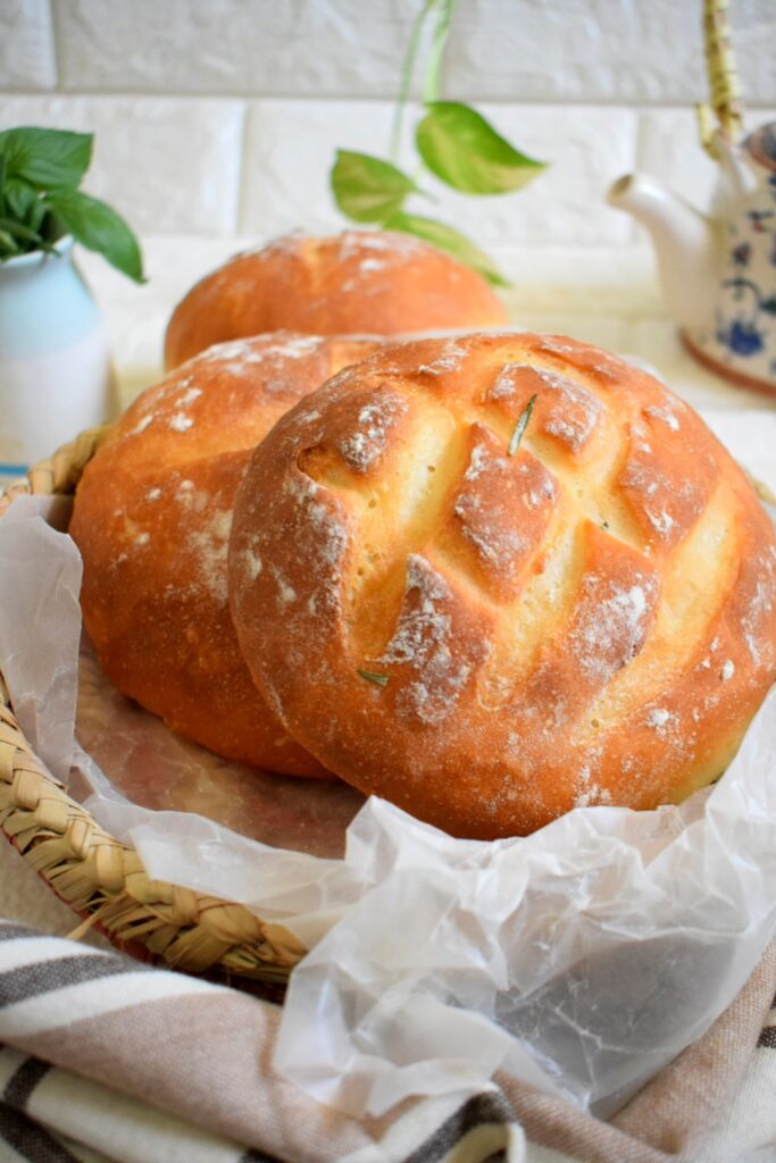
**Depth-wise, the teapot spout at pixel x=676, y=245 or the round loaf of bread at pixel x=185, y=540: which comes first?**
The round loaf of bread.

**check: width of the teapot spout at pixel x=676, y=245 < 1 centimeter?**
No.

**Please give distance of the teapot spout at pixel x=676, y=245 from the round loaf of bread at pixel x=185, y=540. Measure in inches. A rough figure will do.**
13 inches.

